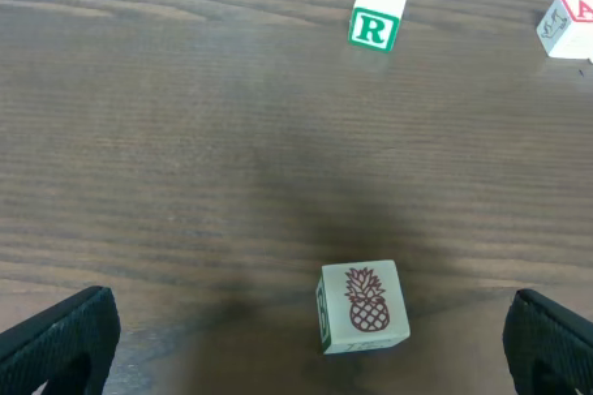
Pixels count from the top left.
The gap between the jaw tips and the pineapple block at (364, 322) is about 0.069 metres.
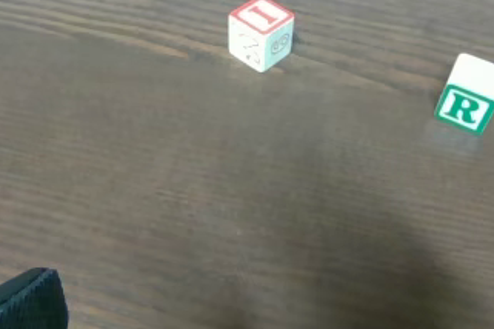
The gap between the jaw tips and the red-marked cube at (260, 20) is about 0.226 metres.
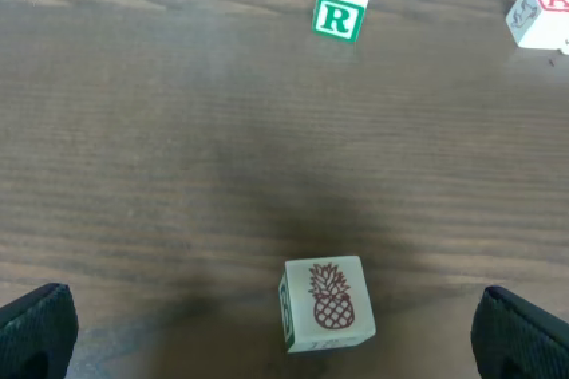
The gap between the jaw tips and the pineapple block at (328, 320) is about 0.069 metres.
